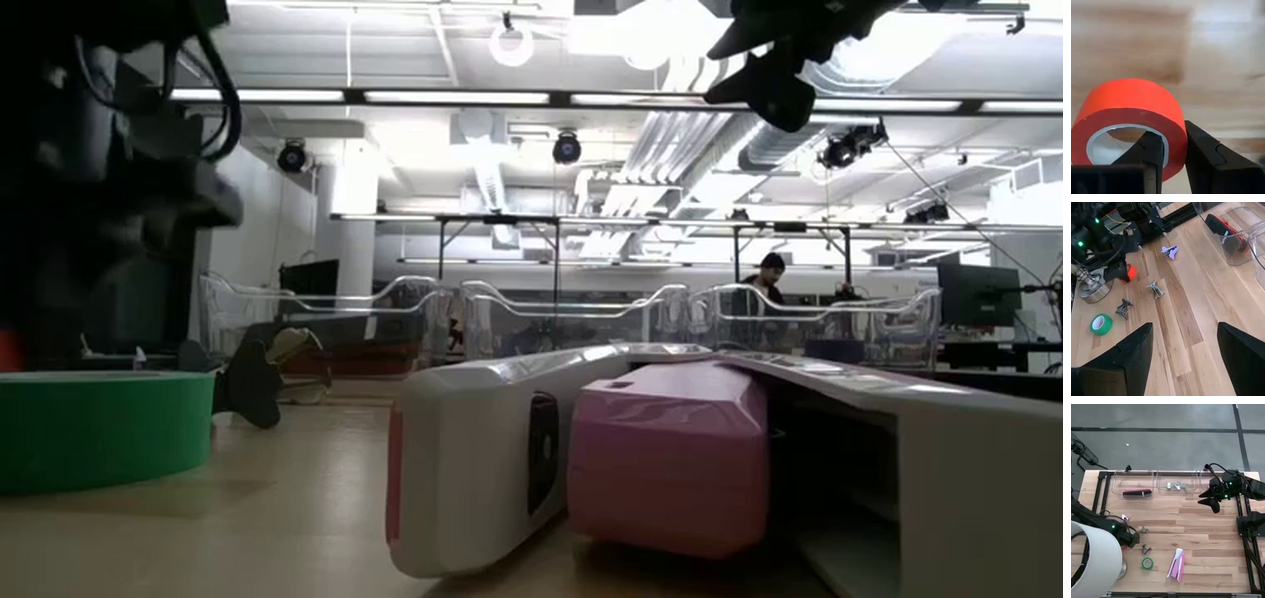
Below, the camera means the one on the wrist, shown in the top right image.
[request] For the red-orange tape roll @ (1127, 115) and the point at (1228, 10), which is farther from the camera?
1: the point at (1228, 10)
2: the red-orange tape roll @ (1127, 115)
[reply] 1
[request] Where along the depth axis is the point at (1071, 22), counting from the camera?
1: 5.0cm
2: 8.9cm
[reply] 2
[request] Quick one: depth of the point at (1264, 148)?
1: 9.9cm
2: 15.5cm
[reply] 2
[request] How far off is the point at (1213, 121) from whoever took this picture?
1: 21.8cm
2: 13.3cm
[reply] 2
[request] Along the viewing direction, how far away is the point at (1083, 148)?
1: 4.5cm
2: 8.1cm
3: 2.5cm
4: 1.4cm
[reply] 2
